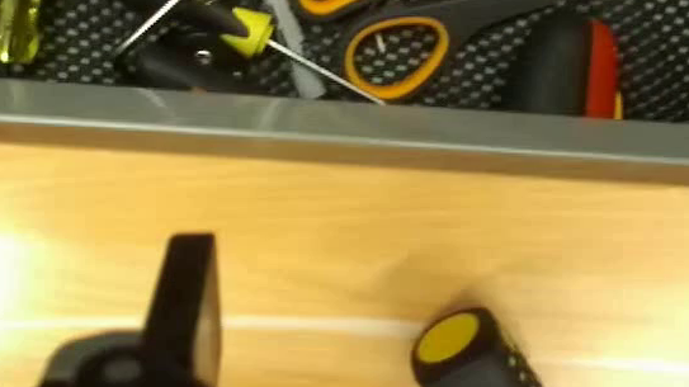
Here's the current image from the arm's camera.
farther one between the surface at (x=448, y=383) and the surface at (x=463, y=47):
the surface at (x=463, y=47)
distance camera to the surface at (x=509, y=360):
28.0 cm
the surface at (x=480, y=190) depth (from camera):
28.4 cm
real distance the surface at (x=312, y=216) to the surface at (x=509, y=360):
7.5 cm
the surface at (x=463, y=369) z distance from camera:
27.5 cm
